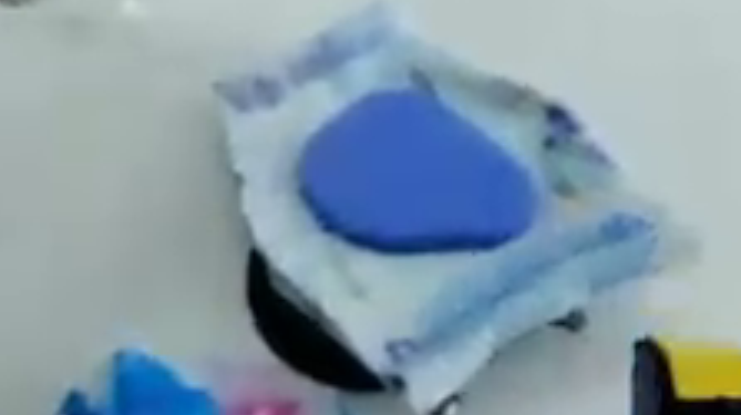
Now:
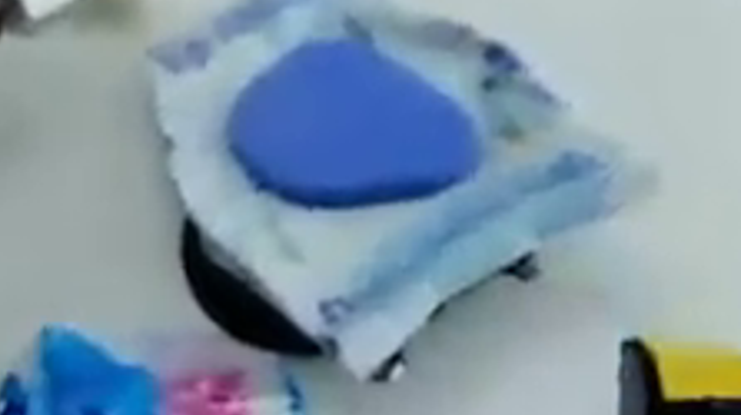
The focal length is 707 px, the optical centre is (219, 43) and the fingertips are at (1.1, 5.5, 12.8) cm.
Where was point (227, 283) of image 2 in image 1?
[293, 317]
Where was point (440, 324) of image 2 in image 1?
[494, 369]
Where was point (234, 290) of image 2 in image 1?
[300, 324]
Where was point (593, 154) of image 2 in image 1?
[641, 216]
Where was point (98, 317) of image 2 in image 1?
[164, 340]
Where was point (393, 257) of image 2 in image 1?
[453, 303]
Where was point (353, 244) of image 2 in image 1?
[415, 288]
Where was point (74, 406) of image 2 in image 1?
out of view
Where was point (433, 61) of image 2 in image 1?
[495, 117]
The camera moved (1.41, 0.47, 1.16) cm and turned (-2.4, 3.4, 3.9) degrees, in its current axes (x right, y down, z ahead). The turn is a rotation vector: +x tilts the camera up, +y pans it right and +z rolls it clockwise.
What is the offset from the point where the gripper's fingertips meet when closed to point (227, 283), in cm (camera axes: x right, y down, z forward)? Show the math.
Match in image 1: (293, 317)
Lens distortion: too large to triangulate
Depth by eye ≈ 22.6 cm
Right of the camera ≈ 0.3 cm
Down from the camera ≈ 8.0 cm
From the fingertips = (right, down, depth) - fingertips = (0.3, 8.0, 22.6) - (1.1, 5.5, 12.8) = (-0.8, 2.5, 9.8) cm
Would the fingertips close on that exact spot? no
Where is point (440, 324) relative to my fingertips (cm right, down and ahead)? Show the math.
Match in image 1: (494, 369)
Lens distortion: too large to triangulate
Depth by eye ≈ 19.6 cm
Right of the camera ≈ 6.7 cm
Down from the camera ≈ 8.6 cm
From the fingertips = (right, down, depth) - fingertips = (6.7, 8.6, 19.6) - (1.1, 5.5, 12.8) = (5.6, 3.1, 6.8) cm
Would the fingertips close on that exact spot? no
